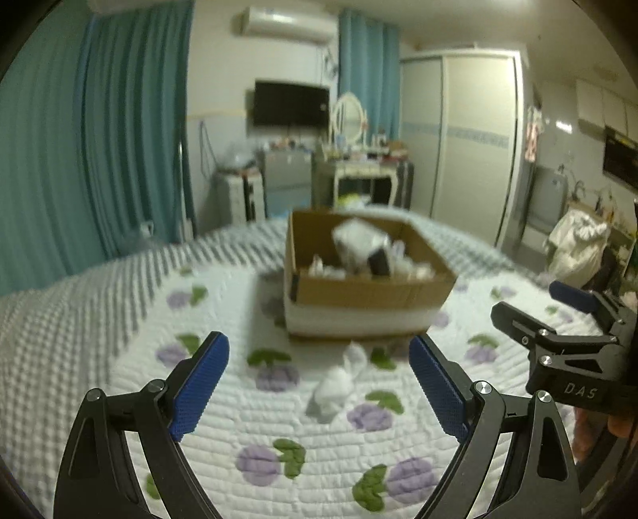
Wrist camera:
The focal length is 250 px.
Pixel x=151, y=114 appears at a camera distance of 1.3 m.
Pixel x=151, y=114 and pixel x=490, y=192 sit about 2.9 m from each other.
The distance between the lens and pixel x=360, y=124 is 2.2 m.
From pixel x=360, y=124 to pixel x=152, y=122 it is 1.9 m.
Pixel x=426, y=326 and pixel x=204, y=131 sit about 2.0 m from each other.
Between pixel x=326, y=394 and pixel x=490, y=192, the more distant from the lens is pixel x=490, y=192.
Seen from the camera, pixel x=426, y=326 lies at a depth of 0.3 m.
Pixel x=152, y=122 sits 1.4 m from the camera.
